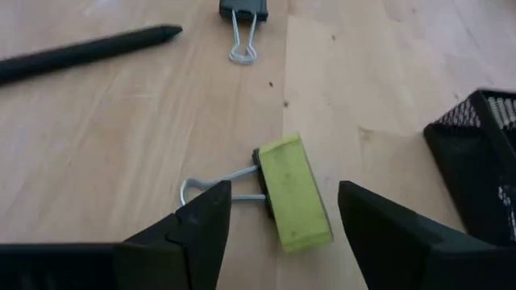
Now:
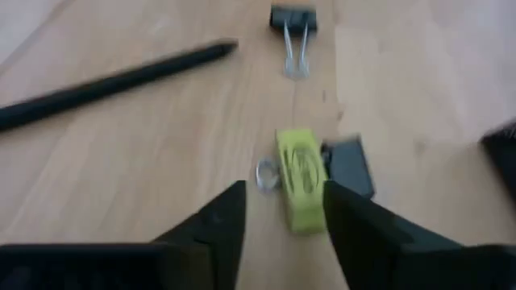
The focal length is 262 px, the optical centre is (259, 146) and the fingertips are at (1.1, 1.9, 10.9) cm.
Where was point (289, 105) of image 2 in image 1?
[232, 91]
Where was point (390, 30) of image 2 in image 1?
[344, 22]
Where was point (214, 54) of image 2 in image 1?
[153, 38]
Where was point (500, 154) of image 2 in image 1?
[441, 141]
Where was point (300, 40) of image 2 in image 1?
[249, 27]
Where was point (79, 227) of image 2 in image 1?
out of view
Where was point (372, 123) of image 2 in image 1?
[318, 111]
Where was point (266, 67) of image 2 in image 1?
[212, 53]
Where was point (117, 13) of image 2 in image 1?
out of view
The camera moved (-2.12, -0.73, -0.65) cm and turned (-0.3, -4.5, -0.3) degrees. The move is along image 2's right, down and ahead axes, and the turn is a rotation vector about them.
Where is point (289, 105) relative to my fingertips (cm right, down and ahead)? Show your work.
Match in image 1: (232, 91)
Lens distortion: small
Without the rotation = (232, 91) rotated by (0.3, 4.5, 0.3) degrees = (253, 90)
Disparity in x = 253 − 289 = -36 px
Pixels from centre = 253 − 259 = -6 px
Depth = (focal length × move right − pixels from centre × move ahead) ÷ disparity = (262 × (-2.12) − (-6) × (-0.65)) ÷ (-36) = (-555.44 − 3.9) ÷ (-36) = -559.34 ÷ (-36) = 15.5 cm
Right of the camera = (x − centre x) × depth ÷ focal length = (289 − 259) × 15.5 ÷ 262 = 1.8 cm
Down from the camera = (y − centre y) × depth ÷ focal length = (105 − 146) × 15.5 ÷ 262 = -2.4 cm
Offset = (right, down, depth) − fingertips = (1.8, -2.4, 15.5) − (1.1, 1.9, 10.9) = (0.7, -4.3, 4.6) cm
Would closing now pinch that exact spot? no
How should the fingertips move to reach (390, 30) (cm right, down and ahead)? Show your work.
Match in image 1: (344, 22)
Lens distortion: small
Without the rotation = (344, 22) rotated by (0.3, 4.5, 0.3) degrees = (368, 17)
Disparity in x = 368 − 390 = -22 px
Pixels from centre = 368 − 259 = 109 px
Depth = (focal length × move right − pixels from centre × move ahead) ÷ disparity = (262 × (-2.12) − 109 × (-0.65)) ÷ (-22) = (-555.44 − (-70.85)) ÷ (-22) = -484.59 ÷ (-22) = 22.0 cm
Right of the camera ≈ 11.2 cm
Down from the camera ≈ -9.9 cm
Offset = (right, down, depth) − fingertips = (11.2, -9.9, 22.0) − (1.1, 1.9, 10.9) = (10.1, -11.8, 11.1) cm
Would closing now pinch that exact spot? no
